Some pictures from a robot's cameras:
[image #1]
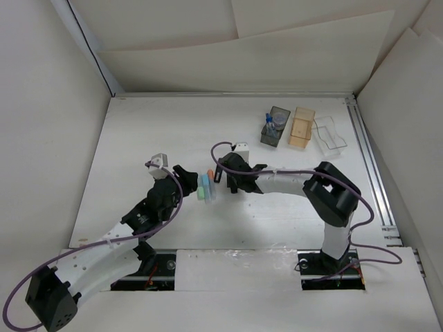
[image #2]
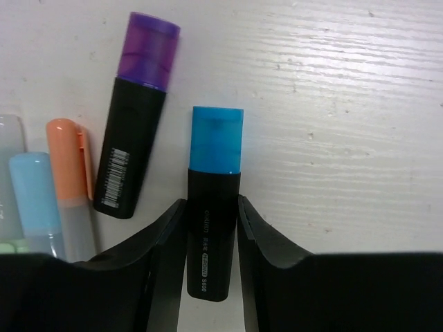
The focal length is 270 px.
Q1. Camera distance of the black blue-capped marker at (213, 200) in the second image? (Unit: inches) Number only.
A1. 5.3

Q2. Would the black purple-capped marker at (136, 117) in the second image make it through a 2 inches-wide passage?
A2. yes

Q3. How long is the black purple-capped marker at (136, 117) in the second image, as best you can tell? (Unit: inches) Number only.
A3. 4.0

